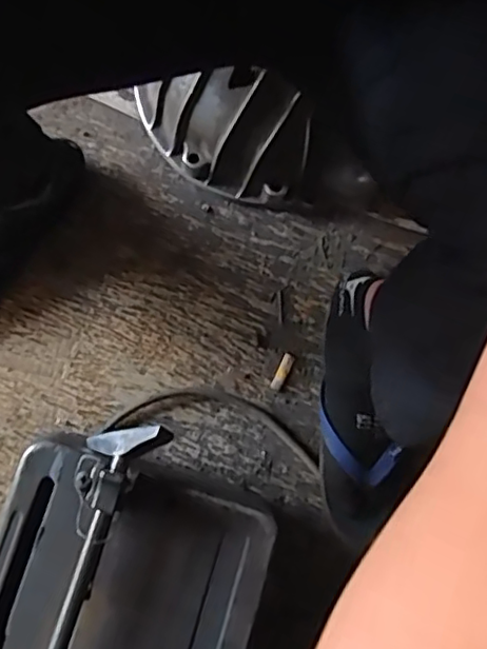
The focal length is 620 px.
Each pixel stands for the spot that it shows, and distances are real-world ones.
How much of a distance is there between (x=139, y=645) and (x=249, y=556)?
12.4 cm

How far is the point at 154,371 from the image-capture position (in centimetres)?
67.7

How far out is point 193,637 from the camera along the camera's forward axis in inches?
23.12

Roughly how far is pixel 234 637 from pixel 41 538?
0.197m

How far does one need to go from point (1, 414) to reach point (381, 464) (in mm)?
396

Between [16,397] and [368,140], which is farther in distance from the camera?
[16,397]

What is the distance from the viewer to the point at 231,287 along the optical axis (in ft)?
2.294

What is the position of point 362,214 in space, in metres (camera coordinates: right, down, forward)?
(0.139, -0.129, 0.726)

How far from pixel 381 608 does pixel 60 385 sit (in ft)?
1.838

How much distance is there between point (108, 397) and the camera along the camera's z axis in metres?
0.667

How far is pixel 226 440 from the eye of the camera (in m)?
0.676

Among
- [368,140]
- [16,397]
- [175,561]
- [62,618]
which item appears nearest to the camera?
[368,140]

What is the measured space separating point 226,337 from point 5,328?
0.242 m

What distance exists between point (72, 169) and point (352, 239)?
32.4 centimetres

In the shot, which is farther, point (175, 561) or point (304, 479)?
point (304, 479)

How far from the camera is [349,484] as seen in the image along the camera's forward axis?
0.645 meters

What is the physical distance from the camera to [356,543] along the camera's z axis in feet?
2.125

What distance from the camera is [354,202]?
0.717m

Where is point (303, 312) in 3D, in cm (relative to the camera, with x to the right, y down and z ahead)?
(6.6, -1.4, 70.2)

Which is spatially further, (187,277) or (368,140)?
(187,277)

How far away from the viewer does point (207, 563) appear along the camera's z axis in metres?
0.597

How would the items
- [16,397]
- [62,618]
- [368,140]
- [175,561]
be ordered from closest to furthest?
[368,140] → [62,618] → [175,561] → [16,397]

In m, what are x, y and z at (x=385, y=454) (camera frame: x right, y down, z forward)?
(0.142, 0.129, 0.648)
